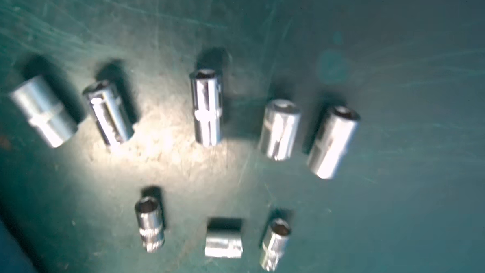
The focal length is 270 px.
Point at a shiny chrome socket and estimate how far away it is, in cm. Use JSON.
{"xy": [33, 97], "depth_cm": 9.7}
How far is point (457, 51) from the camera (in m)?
0.096
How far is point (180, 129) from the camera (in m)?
0.114
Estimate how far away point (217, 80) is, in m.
0.095
